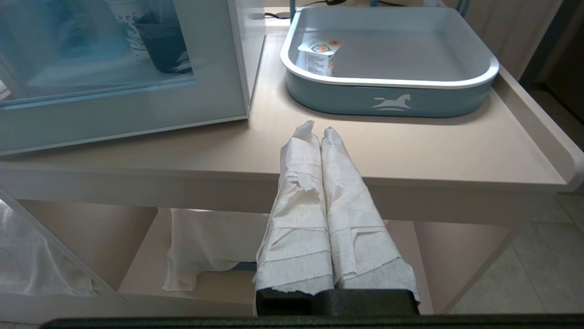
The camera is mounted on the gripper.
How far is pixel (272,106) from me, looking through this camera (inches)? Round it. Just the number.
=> 20
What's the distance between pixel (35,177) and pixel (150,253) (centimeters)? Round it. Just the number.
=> 48
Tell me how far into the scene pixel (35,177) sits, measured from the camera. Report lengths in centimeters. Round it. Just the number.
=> 45
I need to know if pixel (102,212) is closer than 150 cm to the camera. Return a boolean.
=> True
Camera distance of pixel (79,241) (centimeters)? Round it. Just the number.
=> 66
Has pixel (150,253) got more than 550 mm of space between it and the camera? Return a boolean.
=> True
